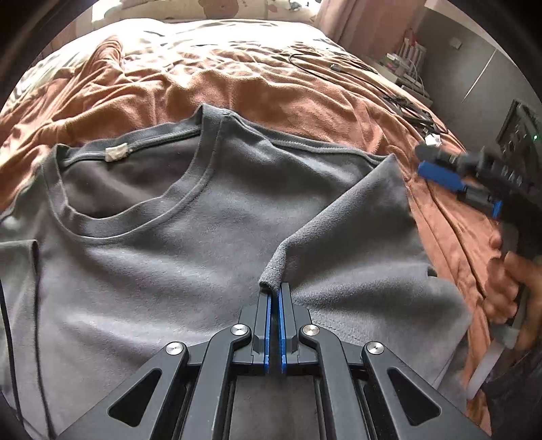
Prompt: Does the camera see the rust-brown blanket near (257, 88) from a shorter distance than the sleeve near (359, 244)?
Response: no

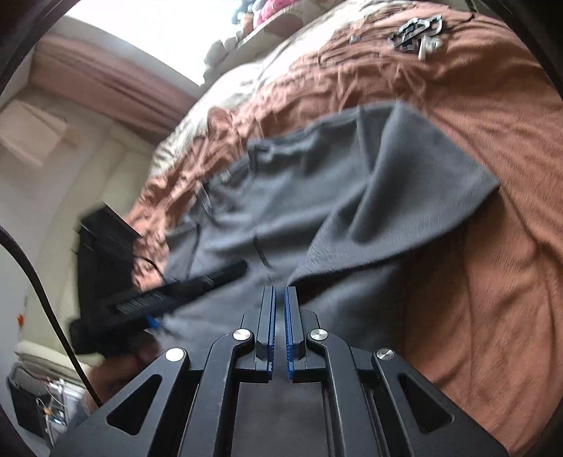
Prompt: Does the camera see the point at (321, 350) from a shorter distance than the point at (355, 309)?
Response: yes

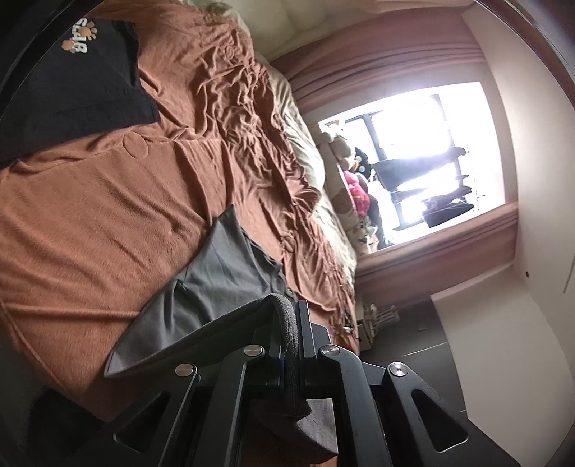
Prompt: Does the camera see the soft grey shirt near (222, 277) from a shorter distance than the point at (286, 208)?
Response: yes

